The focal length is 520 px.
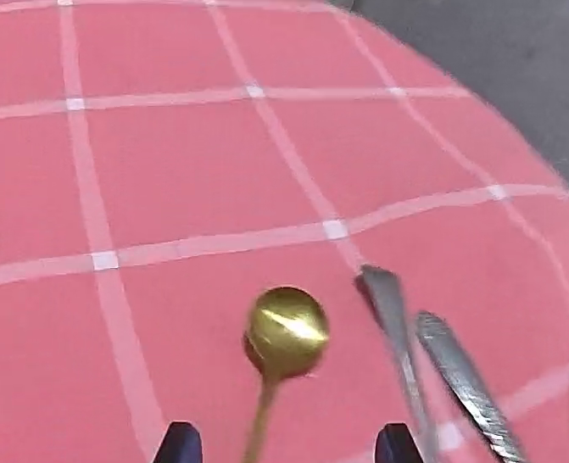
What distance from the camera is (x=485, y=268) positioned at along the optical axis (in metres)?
0.229

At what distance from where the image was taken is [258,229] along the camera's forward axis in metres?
0.219

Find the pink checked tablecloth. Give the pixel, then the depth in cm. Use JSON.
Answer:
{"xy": [170, 154], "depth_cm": 23.8}

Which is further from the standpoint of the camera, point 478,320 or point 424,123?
point 424,123

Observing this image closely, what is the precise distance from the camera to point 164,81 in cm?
27.6

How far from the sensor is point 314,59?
0.333m

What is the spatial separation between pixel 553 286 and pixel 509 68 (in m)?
0.558

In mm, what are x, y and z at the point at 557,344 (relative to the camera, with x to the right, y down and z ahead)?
(123, 48, 209)

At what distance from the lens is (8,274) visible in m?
0.170

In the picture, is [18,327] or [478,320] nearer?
[18,327]

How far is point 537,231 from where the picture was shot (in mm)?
257

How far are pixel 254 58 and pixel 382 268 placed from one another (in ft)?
0.549

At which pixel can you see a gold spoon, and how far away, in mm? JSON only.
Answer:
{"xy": [287, 328], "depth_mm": 163}

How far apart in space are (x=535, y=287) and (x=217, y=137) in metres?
0.171

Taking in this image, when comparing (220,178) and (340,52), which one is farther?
(340,52)

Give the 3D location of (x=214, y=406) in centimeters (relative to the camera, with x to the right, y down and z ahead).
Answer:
(-2.2, 5.4, 15.4)

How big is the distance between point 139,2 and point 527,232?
28.1 cm

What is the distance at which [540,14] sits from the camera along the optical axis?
0.619 m

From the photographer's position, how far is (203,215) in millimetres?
216
